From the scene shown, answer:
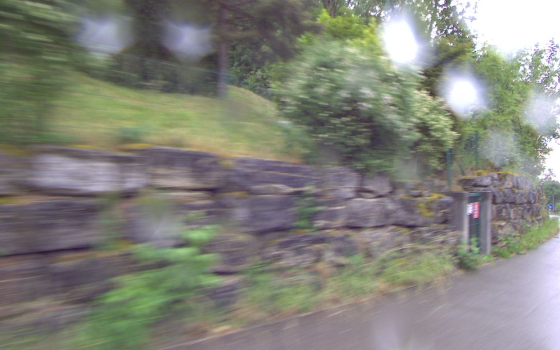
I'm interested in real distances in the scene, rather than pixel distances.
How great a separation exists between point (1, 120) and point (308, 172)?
3.43 metres

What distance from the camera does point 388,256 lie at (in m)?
6.01

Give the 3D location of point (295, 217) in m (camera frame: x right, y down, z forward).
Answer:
(0.19, 0.51, 5.48)

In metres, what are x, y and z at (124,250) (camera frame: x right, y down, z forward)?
(-1.36, 0.64, 3.90)

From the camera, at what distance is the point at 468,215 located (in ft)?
26.6

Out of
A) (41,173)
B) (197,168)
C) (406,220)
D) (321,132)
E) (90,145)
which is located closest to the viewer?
(41,173)

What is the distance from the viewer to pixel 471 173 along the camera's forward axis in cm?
1051

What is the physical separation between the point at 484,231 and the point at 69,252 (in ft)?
26.2

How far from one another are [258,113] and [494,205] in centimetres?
566

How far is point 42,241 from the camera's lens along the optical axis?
357 centimetres

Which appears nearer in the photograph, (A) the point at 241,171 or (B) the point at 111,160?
(B) the point at 111,160

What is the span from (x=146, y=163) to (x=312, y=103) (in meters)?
2.88

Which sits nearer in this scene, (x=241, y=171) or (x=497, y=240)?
(x=241, y=171)

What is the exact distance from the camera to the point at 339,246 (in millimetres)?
5804

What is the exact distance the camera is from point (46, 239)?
358 cm

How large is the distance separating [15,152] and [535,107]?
18.1 meters

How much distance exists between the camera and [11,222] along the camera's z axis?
3412 mm

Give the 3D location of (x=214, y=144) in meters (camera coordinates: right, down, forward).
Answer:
(-0.75, -0.33, 5.14)

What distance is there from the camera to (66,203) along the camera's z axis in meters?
3.67

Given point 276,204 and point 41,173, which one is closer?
point 41,173

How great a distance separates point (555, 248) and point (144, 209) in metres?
10.8

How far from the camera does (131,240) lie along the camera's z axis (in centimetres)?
412

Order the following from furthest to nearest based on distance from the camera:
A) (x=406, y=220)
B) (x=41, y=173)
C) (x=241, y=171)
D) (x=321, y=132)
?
1. (x=406, y=220)
2. (x=321, y=132)
3. (x=241, y=171)
4. (x=41, y=173)
